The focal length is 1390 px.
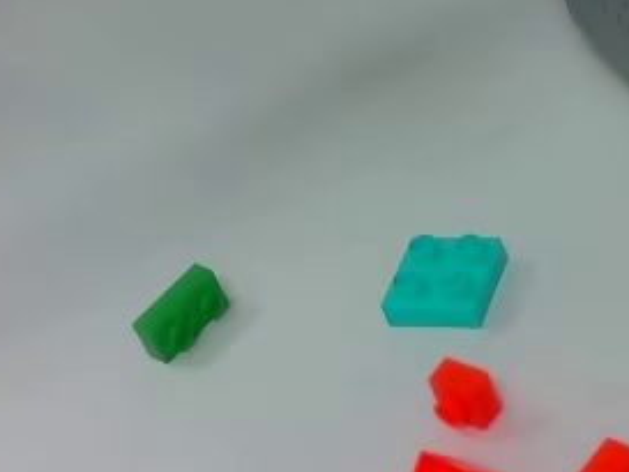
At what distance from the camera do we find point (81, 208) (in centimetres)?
55.8

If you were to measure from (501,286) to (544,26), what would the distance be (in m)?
0.139

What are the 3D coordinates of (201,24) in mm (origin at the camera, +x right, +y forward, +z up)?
(-52, 635, 97)

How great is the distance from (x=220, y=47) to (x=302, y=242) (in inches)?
6.21

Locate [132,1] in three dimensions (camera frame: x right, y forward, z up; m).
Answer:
(-0.089, 0.679, 0.115)

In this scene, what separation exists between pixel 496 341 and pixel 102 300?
158 mm

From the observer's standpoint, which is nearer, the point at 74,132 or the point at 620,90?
the point at 620,90

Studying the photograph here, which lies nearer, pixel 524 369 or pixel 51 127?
pixel 524 369

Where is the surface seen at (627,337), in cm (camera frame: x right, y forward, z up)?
(9.0, 39.9, -2.9)

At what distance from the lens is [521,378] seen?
1.322 ft

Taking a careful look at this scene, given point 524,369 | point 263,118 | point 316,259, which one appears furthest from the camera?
point 263,118

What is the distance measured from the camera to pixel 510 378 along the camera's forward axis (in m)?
0.405

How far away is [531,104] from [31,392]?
0.661 feet

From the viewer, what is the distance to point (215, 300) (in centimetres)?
46.9

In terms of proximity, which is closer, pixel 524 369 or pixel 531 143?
pixel 524 369

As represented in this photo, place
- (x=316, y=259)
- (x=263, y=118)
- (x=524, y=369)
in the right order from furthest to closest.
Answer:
1. (x=263, y=118)
2. (x=316, y=259)
3. (x=524, y=369)

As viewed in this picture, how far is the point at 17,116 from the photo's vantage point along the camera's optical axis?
2.086 ft

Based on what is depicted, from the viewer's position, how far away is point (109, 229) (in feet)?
1.767

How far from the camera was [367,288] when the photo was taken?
0.456 meters

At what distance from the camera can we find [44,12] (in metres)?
0.707

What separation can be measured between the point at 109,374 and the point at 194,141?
0.124m

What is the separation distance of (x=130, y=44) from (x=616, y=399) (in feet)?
1.114

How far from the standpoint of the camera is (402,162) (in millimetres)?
500
